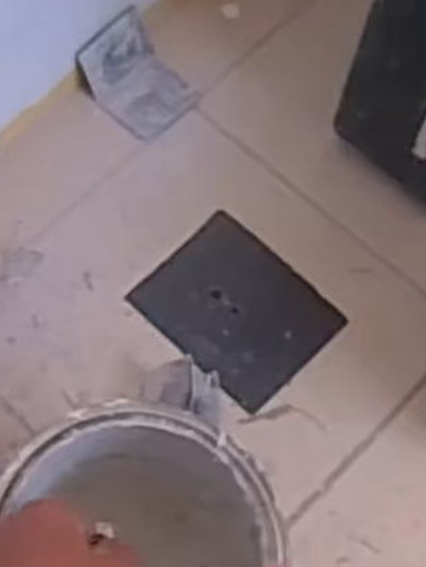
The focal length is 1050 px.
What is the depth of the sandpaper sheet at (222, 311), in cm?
84.7
